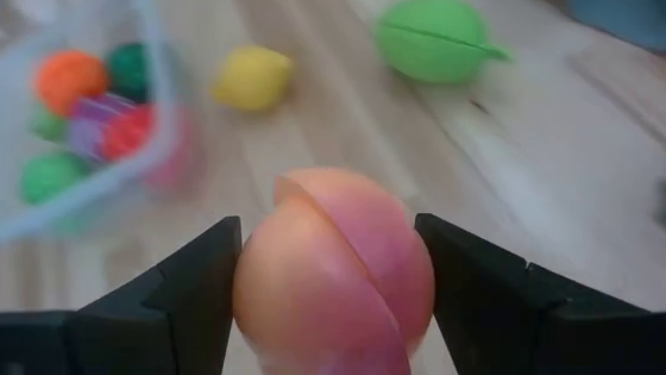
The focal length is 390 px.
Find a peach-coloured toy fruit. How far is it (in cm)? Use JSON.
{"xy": [333, 295], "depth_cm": 7.4}
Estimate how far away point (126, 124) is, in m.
0.26
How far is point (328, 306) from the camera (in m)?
0.07
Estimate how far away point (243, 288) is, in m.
0.08
